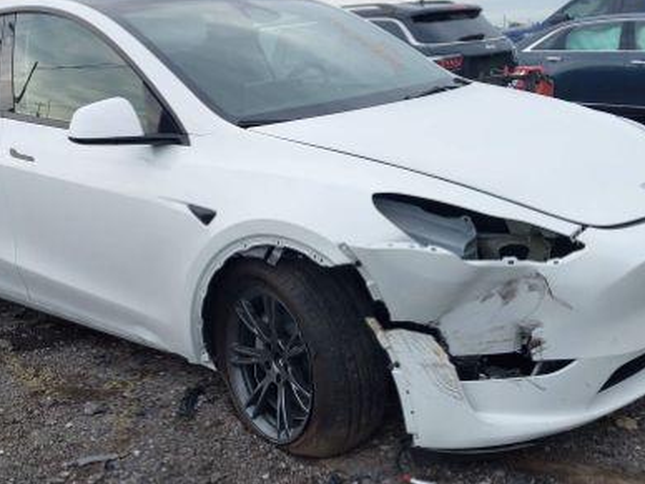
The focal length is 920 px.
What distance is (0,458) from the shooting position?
11.2ft

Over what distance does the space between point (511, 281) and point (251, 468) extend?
118 centimetres

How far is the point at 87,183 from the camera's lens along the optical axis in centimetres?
364

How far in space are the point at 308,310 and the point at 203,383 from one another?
115cm

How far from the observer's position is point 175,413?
3.70m

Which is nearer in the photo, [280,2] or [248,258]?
[248,258]

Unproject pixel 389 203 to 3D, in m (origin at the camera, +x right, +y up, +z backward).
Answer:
(0.21, 0.12, -2.90)

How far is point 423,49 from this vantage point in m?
9.87

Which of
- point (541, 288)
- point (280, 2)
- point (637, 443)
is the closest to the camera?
point (541, 288)

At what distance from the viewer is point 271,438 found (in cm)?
328

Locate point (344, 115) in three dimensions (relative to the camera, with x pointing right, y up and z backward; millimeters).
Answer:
(84, 477, -3470)

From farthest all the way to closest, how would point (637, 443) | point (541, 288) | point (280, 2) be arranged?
point (280, 2), point (637, 443), point (541, 288)

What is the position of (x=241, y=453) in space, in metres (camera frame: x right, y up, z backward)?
(-0.30, -0.78, -3.36)

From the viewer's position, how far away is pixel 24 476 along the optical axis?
329 centimetres

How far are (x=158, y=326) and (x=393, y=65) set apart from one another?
1.63m

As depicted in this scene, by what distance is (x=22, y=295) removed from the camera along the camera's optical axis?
4235 millimetres

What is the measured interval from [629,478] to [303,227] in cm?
135

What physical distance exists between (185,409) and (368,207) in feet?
4.42

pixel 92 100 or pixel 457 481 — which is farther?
pixel 92 100

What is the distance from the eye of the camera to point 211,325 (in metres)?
3.40

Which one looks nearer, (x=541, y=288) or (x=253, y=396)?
(x=541, y=288)

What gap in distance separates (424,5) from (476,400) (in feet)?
27.2

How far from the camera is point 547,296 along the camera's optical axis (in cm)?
274
